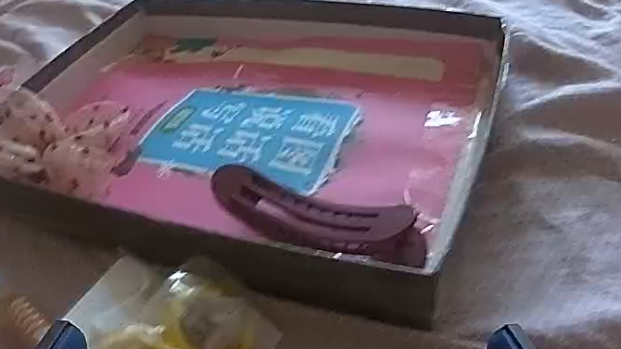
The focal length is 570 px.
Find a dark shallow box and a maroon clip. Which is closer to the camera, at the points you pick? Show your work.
Dark shallow box: pixel (339, 282), depth ~ 22.0 cm
Maroon clip: pixel (381, 231), depth ~ 24.3 cm
Depths: 22.0 < 24.3
Answer: dark shallow box
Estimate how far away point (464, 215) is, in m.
0.247
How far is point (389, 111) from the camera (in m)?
0.341
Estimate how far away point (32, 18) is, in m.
0.559
